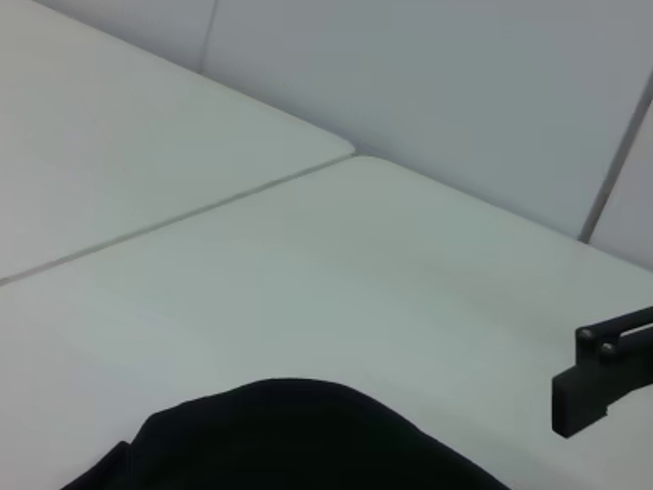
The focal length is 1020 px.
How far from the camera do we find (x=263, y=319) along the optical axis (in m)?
0.55

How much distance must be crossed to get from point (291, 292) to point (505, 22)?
0.35m

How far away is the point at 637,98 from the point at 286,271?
13.65 inches

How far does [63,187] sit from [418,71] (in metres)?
0.36

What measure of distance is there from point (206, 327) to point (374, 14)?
1.433 ft

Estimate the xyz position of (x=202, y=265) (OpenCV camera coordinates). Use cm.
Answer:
(-7.2, 1.2, 59.2)

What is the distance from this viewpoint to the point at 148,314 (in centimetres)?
51.8

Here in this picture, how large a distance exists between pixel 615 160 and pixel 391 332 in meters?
0.33

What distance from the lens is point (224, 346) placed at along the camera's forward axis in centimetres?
51.3

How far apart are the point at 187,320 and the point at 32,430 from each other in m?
0.13

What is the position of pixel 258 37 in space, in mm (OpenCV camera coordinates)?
(-62, -188, 932)

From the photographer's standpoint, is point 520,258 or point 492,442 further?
point 520,258

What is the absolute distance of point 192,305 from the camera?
21.36 inches

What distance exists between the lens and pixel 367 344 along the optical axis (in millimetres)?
563

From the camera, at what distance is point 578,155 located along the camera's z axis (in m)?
0.84

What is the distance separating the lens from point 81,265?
1.793ft

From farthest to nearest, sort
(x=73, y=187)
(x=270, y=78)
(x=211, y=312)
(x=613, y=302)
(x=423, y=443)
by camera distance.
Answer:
1. (x=270, y=78)
2. (x=613, y=302)
3. (x=73, y=187)
4. (x=211, y=312)
5. (x=423, y=443)

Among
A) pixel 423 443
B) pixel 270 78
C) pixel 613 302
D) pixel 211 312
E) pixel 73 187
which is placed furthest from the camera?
pixel 270 78

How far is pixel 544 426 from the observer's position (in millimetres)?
538

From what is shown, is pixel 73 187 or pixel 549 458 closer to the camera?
pixel 549 458

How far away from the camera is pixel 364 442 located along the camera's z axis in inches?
17.65

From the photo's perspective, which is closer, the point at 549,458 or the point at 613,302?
the point at 549,458

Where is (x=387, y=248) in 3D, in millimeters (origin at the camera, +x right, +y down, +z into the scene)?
(42, 2, 703)
